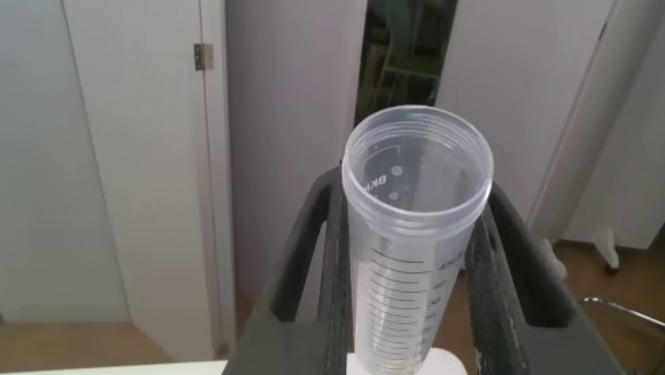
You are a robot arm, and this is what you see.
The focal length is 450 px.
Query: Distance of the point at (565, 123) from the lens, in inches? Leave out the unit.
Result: 48.3
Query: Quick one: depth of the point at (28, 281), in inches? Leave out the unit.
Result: 49.7
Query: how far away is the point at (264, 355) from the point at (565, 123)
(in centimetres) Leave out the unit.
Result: 135.4
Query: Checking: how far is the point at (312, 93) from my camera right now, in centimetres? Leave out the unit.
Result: 93.5
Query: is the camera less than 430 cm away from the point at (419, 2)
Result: yes
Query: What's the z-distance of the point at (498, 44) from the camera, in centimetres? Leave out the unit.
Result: 116.9
